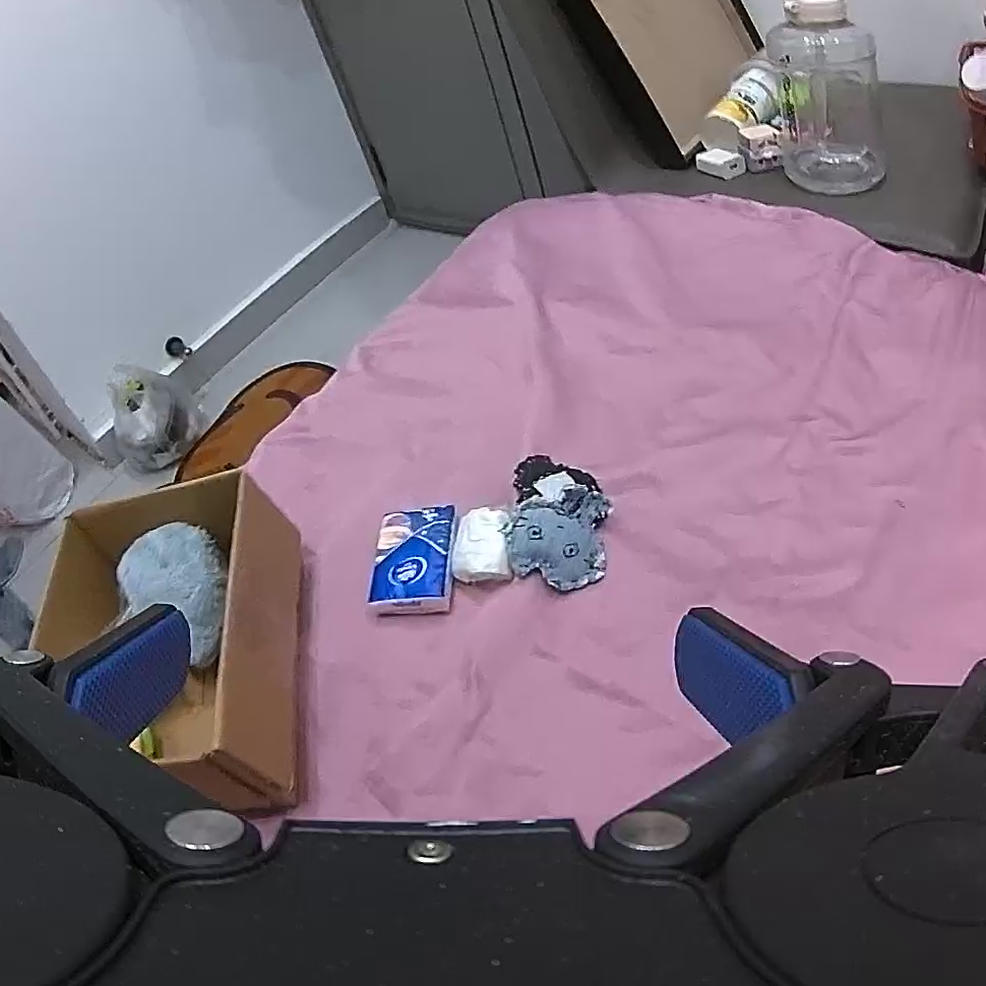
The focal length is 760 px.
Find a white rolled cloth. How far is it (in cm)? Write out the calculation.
Location: (481, 544)
Edges: (478, 509), (482, 583)
Apparent span = √((482 - 478)² + (583 - 509)²) = 74 px
Actual span ≈ 4.8 cm
Depth = focal length × actual span / apparent span = 760 × 4.8 / 74 = 49.3 cm
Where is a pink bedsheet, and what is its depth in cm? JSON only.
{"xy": [814, 420], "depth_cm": 46.4}
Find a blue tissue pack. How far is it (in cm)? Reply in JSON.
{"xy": [410, 557], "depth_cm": 48.0}
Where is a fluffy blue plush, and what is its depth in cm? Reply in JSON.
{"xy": [179, 572], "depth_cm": 45.4}
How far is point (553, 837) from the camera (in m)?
0.057
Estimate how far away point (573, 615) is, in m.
0.434
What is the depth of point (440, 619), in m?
0.466
